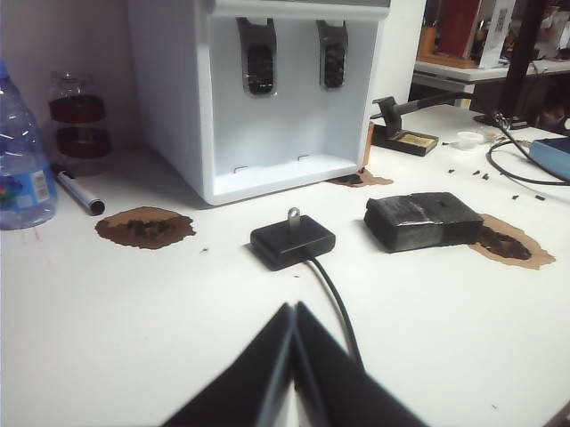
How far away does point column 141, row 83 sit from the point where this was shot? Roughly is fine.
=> approximately 23 in
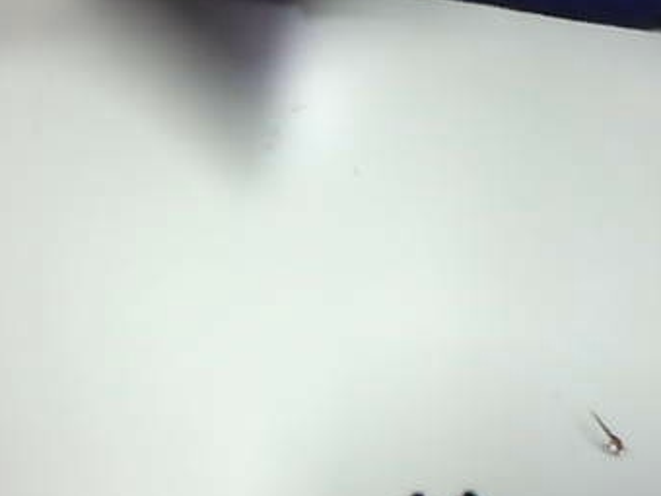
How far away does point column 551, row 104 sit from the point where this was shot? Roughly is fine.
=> approximately 10 in
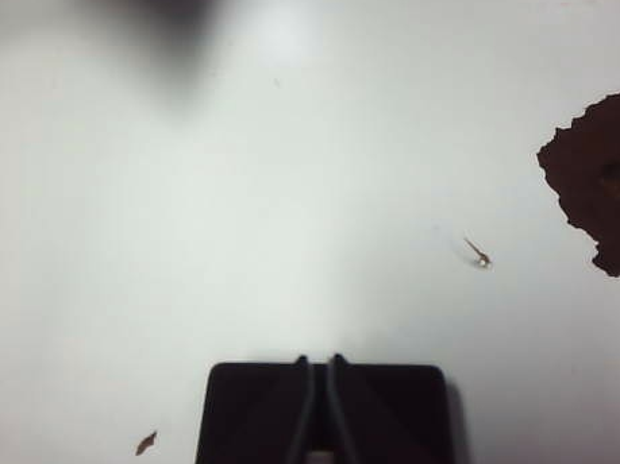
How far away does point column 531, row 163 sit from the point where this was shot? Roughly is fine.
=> approximately 8 in
